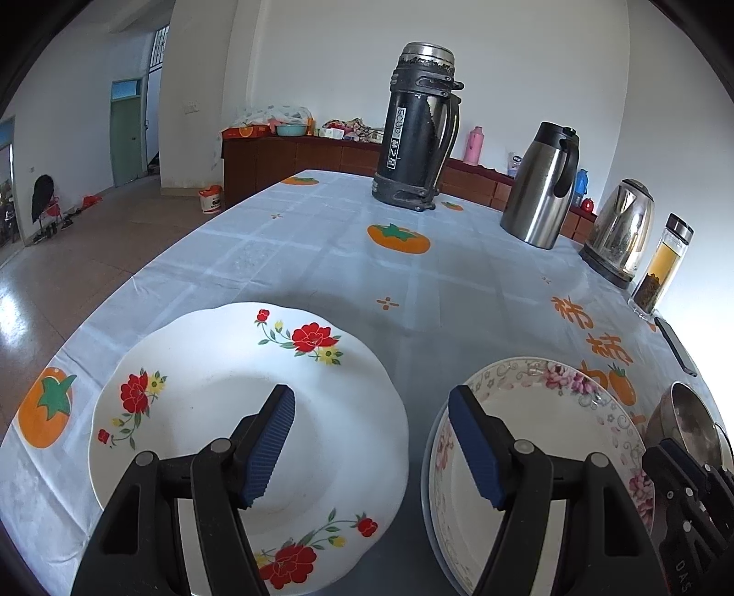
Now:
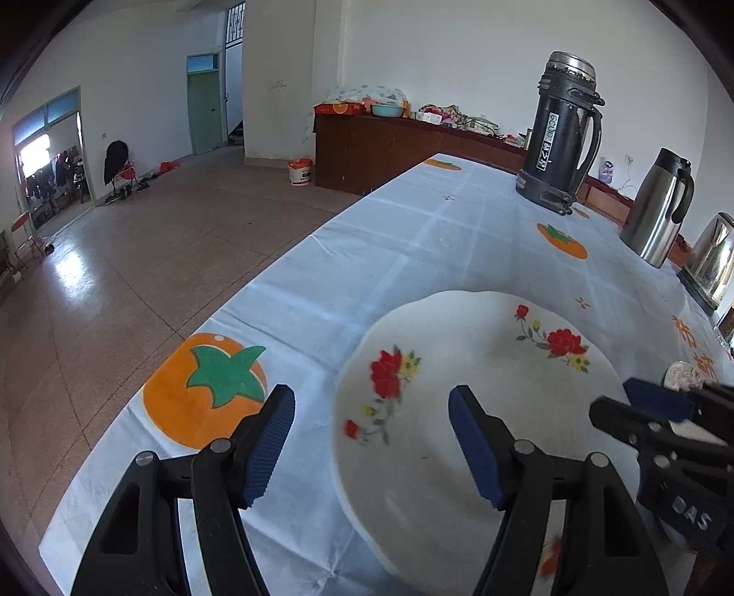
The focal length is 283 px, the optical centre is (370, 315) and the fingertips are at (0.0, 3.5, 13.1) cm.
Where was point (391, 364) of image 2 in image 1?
[137, 384]
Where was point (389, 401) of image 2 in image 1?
[137, 414]
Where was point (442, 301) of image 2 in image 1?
[185, 322]
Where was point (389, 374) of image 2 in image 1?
[136, 393]
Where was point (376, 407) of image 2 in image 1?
[124, 420]
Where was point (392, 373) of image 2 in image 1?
[138, 392]
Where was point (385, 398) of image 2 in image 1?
[132, 412]
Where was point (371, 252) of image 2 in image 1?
[167, 286]
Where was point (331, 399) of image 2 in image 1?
[93, 414]
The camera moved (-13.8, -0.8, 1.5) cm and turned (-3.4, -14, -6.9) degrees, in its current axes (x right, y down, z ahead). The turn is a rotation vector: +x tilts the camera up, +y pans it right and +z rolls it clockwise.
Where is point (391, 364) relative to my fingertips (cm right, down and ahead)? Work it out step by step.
Match in image 1: (137, 384)
Lens distortion: too large to triangulate
Estimated depth ≈ 15.2 cm
Right of the camera = (x - centre x) × depth / focal length = (391 - 370) × 15.2 / 283 = 1.1 cm
Down from the camera = (y - centre y) × depth / focal length = (364 - 315) × 15.2 / 283 = 2.6 cm
Offset = (right, down, depth) - fingertips = (1.1, 2.6, 15.2) - (0.0, 3.5, 13.1) = (1.1, -0.9, 2.1) cm
Would the fingertips close on that exact spot? no
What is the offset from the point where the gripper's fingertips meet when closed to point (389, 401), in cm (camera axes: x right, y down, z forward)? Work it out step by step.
Match in image 1: (137, 414)
Lens distortion: too large to triangulate
Estimated depth ≈ 14.0 cm
Right of the camera ≈ 1.0 cm
Down from the camera ≈ 4.4 cm
Offset = (right, down, depth) - fingertips = (1.0, 4.4, 14.0) - (0.0, 3.5, 13.1) = (1.0, 0.9, 0.9) cm
Would the fingertips close on that exact spot? maybe
